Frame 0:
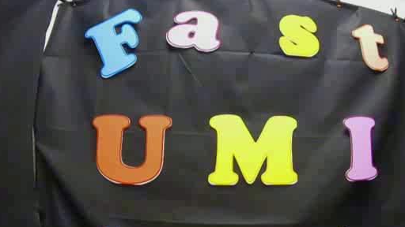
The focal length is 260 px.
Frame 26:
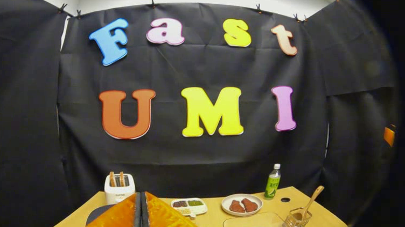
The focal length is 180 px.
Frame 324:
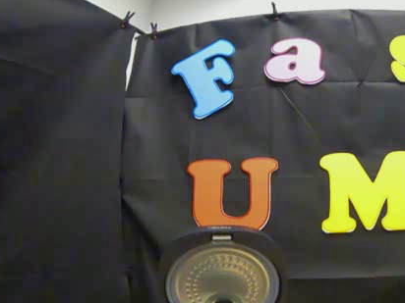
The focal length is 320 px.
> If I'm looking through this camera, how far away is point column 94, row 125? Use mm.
Roughly 1090 mm.
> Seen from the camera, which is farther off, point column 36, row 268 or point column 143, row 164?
Probably point column 143, row 164.
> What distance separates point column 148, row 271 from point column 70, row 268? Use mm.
They're about 296 mm apart.
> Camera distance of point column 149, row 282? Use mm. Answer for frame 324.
About 1034 mm from the camera.
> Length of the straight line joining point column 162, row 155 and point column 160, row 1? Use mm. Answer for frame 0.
I'd say 777 mm.
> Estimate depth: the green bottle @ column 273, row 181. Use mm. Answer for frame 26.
I'd estimate 716 mm.
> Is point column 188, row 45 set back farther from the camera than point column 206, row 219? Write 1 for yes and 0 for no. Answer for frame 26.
1
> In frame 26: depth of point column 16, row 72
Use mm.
It's 416 mm away.
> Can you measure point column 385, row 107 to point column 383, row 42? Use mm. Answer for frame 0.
approx 400 mm
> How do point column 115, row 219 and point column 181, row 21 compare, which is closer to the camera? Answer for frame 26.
Point column 115, row 219, by the look of it.
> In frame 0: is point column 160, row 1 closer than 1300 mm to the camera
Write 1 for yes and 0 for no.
1
